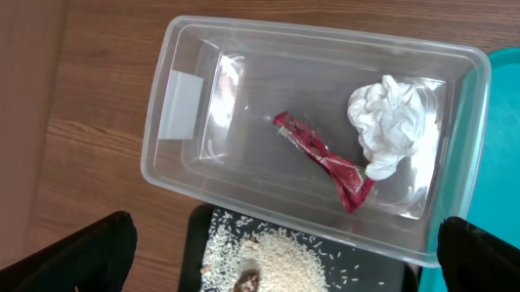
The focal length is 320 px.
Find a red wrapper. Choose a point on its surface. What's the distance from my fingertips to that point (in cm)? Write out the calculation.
Where the fingertips would meet: pixel (285, 229), depth ≈ 9.5 cm
Red wrapper: pixel (353, 184), depth ≈ 35.5 cm
Forward = object depth - fingertip depth = 35.5 - 9.5 = 26.0 cm
Right of the fingertips ≈ 7.3 cm
Down from the fingertips ≈ 4.1 cm
Total distance = √(forward² + right² + down²) = √(26.0² + 7.3² + 4.1²) = 27.3 cm
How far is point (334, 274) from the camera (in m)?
0.379
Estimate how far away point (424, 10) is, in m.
0.368
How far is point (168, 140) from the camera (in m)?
0.374
